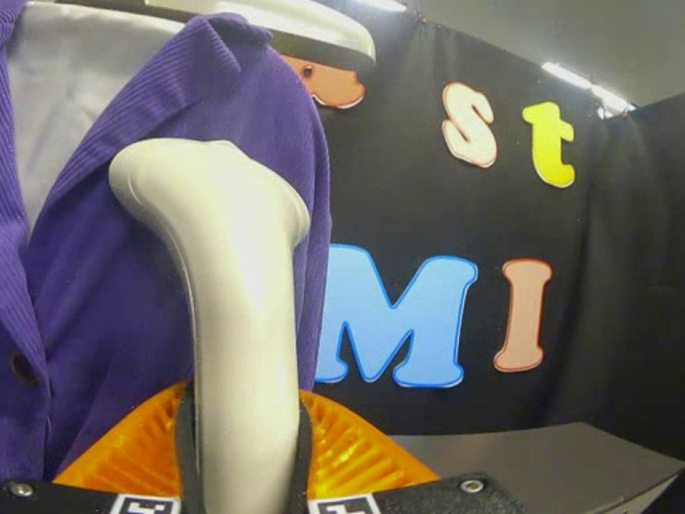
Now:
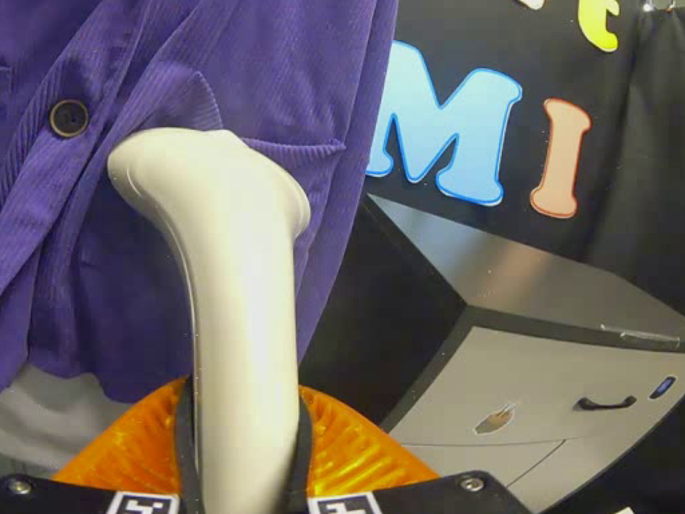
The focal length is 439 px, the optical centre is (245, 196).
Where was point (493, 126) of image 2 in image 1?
[449, 313]
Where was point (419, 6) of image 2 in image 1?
[363, 201]
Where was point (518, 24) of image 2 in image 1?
[470, 189]
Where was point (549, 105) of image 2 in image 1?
[507, 268]
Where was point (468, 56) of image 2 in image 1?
[419, 246]
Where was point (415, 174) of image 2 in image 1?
[371, 374]
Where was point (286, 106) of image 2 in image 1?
hidden
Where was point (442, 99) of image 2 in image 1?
[394, 298]
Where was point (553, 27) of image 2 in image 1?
[506, 180]
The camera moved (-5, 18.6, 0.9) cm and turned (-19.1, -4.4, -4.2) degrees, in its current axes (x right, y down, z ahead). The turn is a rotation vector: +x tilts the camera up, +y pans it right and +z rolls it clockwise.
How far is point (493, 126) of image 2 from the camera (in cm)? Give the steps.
In image 1: (449, 313)
Lens distortion: too large to triangulate
Depth by eye ≈ 77.9 cm
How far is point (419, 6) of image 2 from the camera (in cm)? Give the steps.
In image 1: (363, 201)
Lens distortion: too large to triangulate
Depth by eye ≈ 75.5 cm
